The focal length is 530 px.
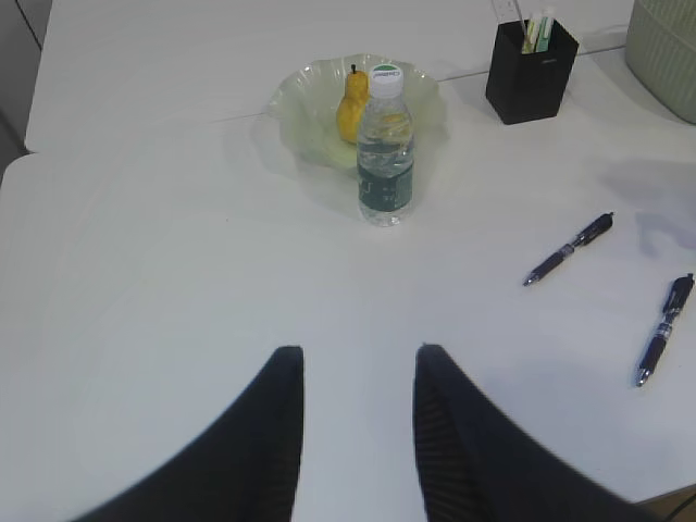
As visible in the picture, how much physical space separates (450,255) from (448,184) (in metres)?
0.11

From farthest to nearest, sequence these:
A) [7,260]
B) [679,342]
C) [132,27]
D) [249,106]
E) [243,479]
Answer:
[132,27] > [249,106] > [7,260] > [679,342] > [243,479]

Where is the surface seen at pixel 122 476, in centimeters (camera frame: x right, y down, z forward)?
(-18.5, 19.1, 44.1)

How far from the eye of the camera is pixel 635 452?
0.43m

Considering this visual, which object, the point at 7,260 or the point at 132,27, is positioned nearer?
the point at 7,260

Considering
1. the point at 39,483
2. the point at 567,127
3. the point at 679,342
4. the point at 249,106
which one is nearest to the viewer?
the point at 39,483

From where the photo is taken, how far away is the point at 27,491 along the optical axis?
1.435 ft

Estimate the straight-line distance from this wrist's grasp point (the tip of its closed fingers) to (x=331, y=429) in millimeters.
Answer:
361

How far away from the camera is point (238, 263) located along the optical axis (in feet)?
1.90

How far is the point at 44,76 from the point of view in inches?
32.68

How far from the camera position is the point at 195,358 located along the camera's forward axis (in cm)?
50.7

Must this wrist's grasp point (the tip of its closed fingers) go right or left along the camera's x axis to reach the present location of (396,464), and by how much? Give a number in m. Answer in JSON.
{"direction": "right", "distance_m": 0.036}

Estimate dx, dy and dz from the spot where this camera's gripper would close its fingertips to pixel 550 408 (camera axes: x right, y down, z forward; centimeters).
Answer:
(17.1, 11.0, 34.1)

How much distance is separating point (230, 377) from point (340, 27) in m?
0.63

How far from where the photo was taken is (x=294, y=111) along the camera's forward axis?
0.69m

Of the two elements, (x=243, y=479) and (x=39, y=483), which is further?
(x=39, y=483)

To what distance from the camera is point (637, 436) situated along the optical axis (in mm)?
443

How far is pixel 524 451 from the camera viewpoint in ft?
0.26

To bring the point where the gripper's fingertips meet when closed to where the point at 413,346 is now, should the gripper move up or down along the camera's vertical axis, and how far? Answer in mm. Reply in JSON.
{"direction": "down", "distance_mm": 66}

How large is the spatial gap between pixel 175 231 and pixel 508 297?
37.1 centimetres

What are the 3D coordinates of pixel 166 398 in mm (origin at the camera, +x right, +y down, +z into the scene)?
(-163, 140, 483)

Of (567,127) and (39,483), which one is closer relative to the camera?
(39,483)

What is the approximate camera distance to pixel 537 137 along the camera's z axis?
0.69 metres

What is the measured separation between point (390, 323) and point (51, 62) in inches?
27.99

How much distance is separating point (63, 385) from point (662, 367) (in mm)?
542

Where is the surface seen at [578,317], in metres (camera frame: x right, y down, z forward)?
(0.220, 0.071, 0.517)

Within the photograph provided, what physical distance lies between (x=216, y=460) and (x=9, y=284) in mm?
606
